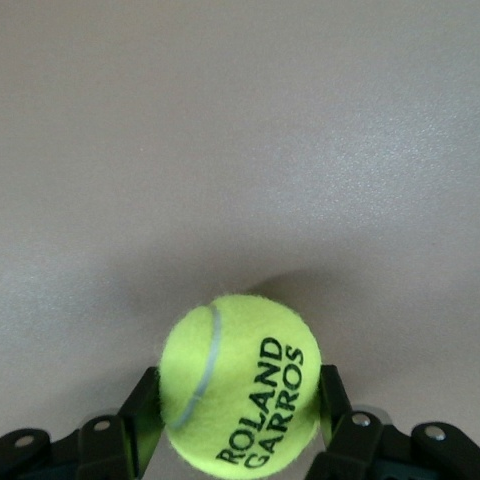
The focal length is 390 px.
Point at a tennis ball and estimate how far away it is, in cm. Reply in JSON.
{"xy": [239, 365], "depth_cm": 13.4}
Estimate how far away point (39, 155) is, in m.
0.188
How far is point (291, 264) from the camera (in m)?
0.181
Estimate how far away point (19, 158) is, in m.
0.189
